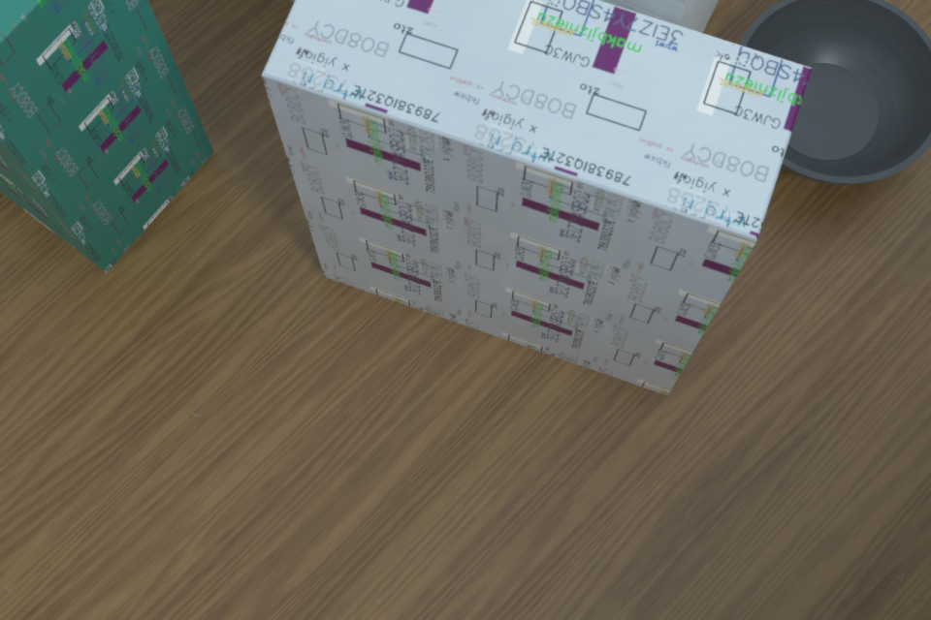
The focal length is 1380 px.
Camera distance of the bowl located at x=851, y=86?
64 cm.
the box located at x=534, y=167 vs the spot at pixel x=339, y=219, which is further away
That would be the spot at pixel x=339, y=219.
How far into the scene is the spot at pixel x=276, y=3, counting from the camera?
The camera is 66 cm from the spot at pixel x=276, y=3.
